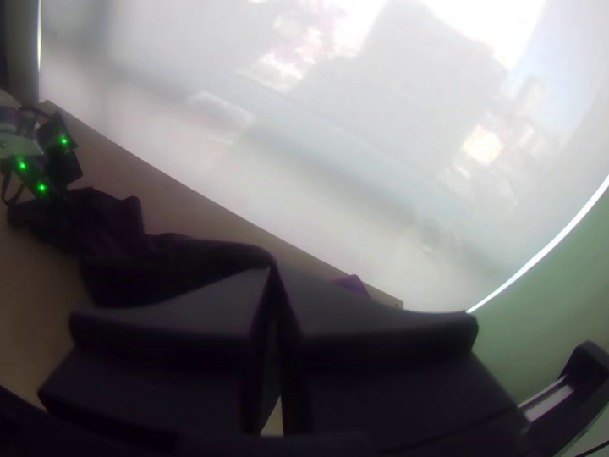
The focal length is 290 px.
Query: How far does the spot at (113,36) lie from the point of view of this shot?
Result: Estimated at 21.1 inches.
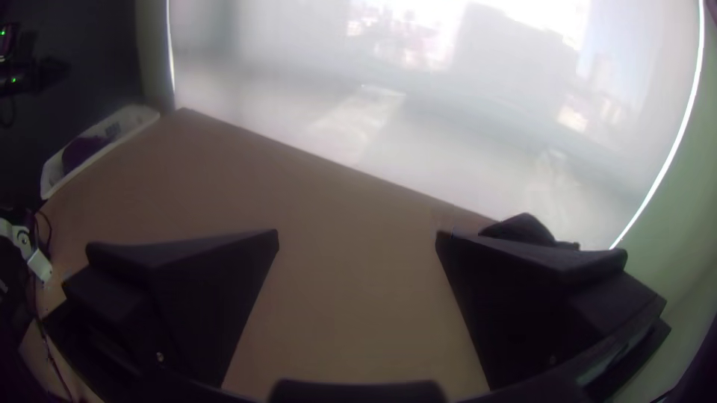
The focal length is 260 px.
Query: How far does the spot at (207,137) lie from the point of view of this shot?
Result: Estimated at 24.1 inches.
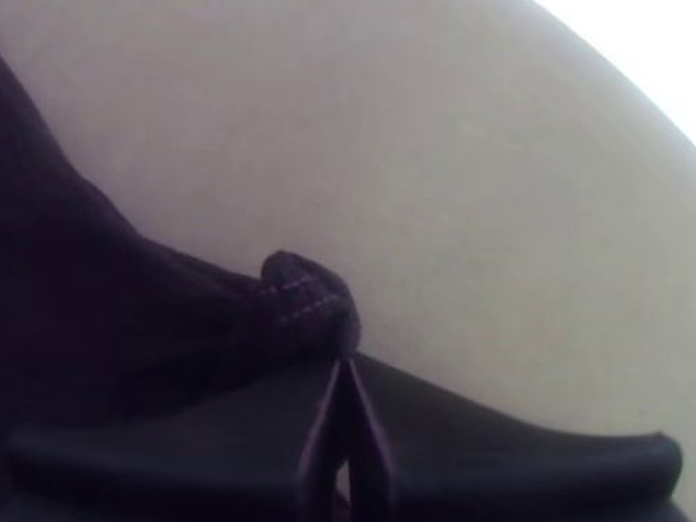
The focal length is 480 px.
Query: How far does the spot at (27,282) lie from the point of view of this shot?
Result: Estimated at 6.2 inches.
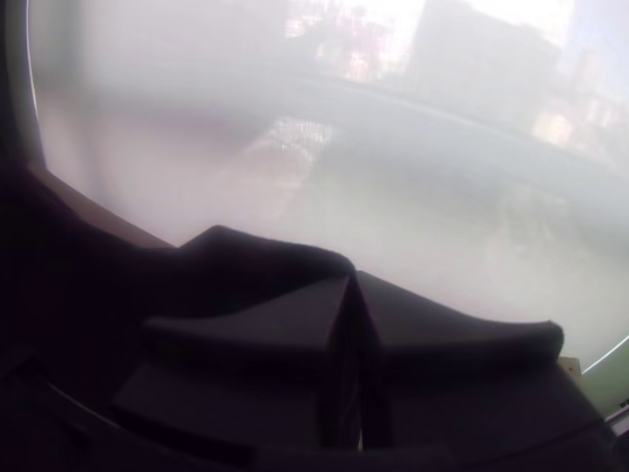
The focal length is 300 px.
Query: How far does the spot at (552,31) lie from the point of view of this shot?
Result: Estimated at 6.8 inches.
